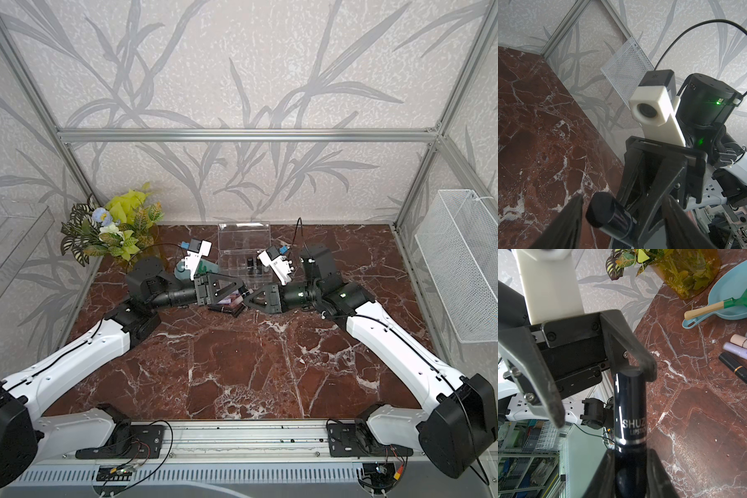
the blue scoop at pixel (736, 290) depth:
33.7 centimeters
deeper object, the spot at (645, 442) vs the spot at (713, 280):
The spot at (713, 280)
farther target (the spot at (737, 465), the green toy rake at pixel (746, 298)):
The green toy rake at pixel (746, 298)
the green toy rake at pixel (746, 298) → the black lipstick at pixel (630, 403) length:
39.9 centimeters
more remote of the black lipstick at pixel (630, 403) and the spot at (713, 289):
The spot at (713, 289)
